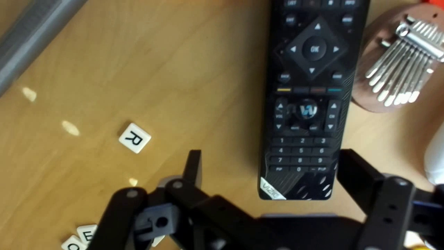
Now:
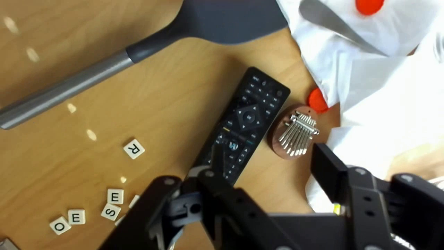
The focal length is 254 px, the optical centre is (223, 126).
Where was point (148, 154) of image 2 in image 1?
[157, 142]
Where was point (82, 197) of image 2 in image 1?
[89, 211]
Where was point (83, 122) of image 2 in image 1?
[53, 111]
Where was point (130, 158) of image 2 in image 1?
[132, 152]
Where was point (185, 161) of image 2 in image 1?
[215, 144]
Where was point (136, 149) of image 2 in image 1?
[138, 138]
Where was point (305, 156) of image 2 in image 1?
[422, 104]
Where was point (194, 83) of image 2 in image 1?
[203, 9]
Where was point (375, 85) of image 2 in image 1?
out of view
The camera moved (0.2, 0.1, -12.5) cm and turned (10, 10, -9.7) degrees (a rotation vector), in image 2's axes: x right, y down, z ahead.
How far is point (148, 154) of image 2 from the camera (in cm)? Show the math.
Match in image 1: (157, 142)
Lens distortion: small
With the camera's turn undone = (157, 142) rotated by (-10, -10, 9.7) degrees = (99, 173)
Shift in x = 99 − 148 = -49 px
Pixels from centre = 99 − 223 = -124 px
Depth = (focal length × move right − pixels from centre × move ahead) ÷ shift = (254 × 0.2 − (-124) × (-12.5)) ÷ (-49) = (50.8 − 1550) ÷ (-49) = -1499.2 ÷ (-49) = 30.6 cm
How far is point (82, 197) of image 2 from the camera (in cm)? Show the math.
Match in image 1: (89, 211)
Lens distortion: small
With the camera's turn undone = (89, 211) rotated by (-10, -10, 9.7) degrees = (-8, 245)
Shift in x = -8 − 82 = -90 px
Pixels from centre = -8 − 223 = -231 px
Depth = (focal length × move right − pixels from centre × move ahead) ÷ shift = (254 × 0.2 − (-231) × (-12.5)) ÷ (-90) = (50.8 − 2887.5) ÷ (-90) = -2836.7 ÷ (-90) = 31.5 cm
